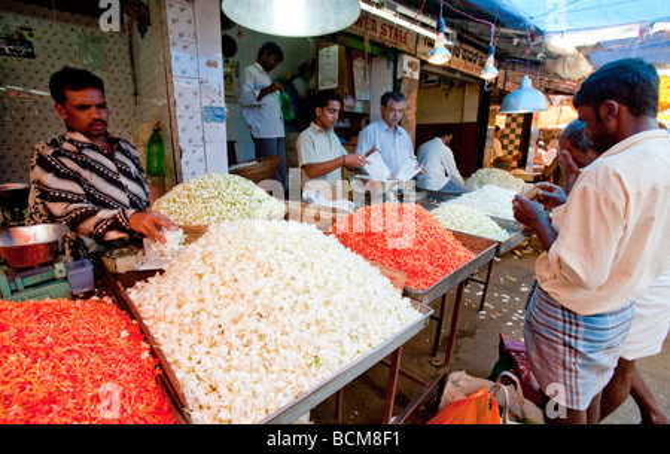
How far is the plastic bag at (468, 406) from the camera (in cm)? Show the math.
Opposite edges: (427, 422), (500, 422)
Real span: about 38.5 cm
Apparent span = 500 - 427 = 73 px
Focal length: about 320 px
Depth = focal length * real span / apparent span = 320 * 38.5 / 73 = 168.8 cm
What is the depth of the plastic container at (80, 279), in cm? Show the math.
Opposite edges: (77, 259), (85, 293)
Real span: about 17.1 cm
Apparent span = sqrt((85 - 77)^2 + (293 - 259)^2) = 35 px
Depth = focal length * real span / apparent span = 320 * 17.1 / 35 = 156.3 cm
